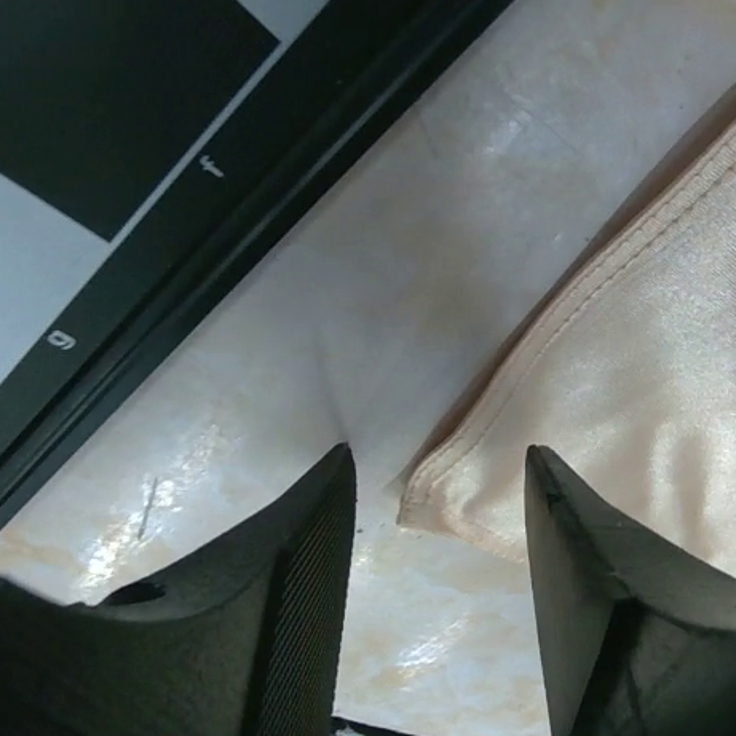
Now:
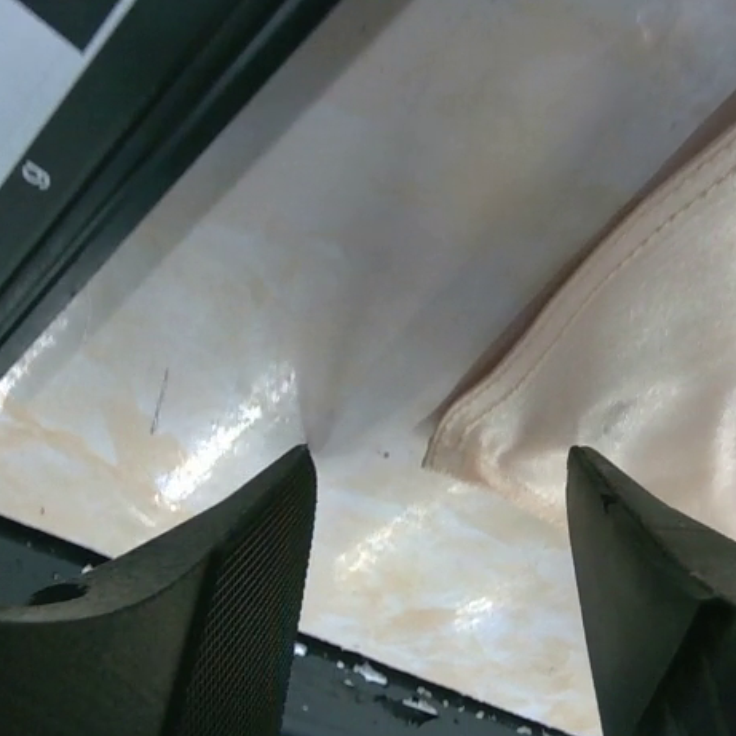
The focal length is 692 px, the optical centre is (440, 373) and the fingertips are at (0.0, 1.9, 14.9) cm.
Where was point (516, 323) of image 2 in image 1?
[471, 388]
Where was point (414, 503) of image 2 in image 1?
[387, 571]
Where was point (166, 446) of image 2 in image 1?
[153, 547]
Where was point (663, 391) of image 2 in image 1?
[602, 432]
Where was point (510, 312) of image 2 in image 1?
[463, 382]
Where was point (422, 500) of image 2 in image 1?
[394, 567]
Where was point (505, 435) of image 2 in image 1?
[468, 486]
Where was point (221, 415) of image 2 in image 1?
[207, 514]
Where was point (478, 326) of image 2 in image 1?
[435, 400]
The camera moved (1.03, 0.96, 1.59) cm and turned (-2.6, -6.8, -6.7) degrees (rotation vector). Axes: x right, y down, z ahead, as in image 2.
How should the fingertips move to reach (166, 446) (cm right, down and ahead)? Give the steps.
Match in image 1: (153, 547)
Lens distortion: small
Corrected for the turn = (153, 547) rotated by (2.6, 6.8, 6.7) degrees = (232, 479)
Disparity in x = 232 - 166 = 66 px
Pixels from centre = 232 - 440 = -208 px
Depth = (focal length * move right - pixels from centre * move ahead) / disparity = (692 * 1.03 - (-208) * 1.59) / 66 = (712.76 - (-330.72)) / 66 = 1043.48 / 66 = 15.8 cm
Right of the camera = (x - centre x) * depth / focal length = (166 - 440) * 15.8 / 692 = -6.3 cm
Down from the camera = (y - centre y) * depth / focal length = (446 - 373) * 15.8 / 692 = 1.7 cm
From the fingertips = (right, down, depth) - fingertips = (-6.3, 1.7, 15.8) - (0.0, 1.9, 14.9) = (-6.3, -0.2, 0.9) cm
Would the fingertips close on that exact spot? no
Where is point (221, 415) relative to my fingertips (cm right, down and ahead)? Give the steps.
Match in image 1: (207, 514)
Lens distortion: small
Corrected for the turn = (207, 514) rotated by (2.6, 6.8, 6.7) degrees = (284, 455)
Disparity in x = 284 - 221 = 63 px
Pixels from centre = 284 - 440 = -156 px
Depth = (focal length * move right - pixels from centre * move ahead) / disparity = (692 * 1.03 - (-156) * 1.59) / 63 = (712.76 - (-248.04)) / 63 = 960.8 / 63 = 15.3 cm
Right of the camera = (x - centre x) * depth / focal length = (221 - 440) * 15.3 / 692 = -4.8 cm
Down from the camera = (y - centre y) * depth / focal length = (415 - 373) * 15.3 / 692 = 0.9 cm
From the fingertips = (right, down, depth) - fingertips = (-4.8, 0.9, 15.3) - (0.0, 1.9, 14.9) = (-4.8, -1.0, 0.4) cm
Would the fingertips close on that exact spot? maybe
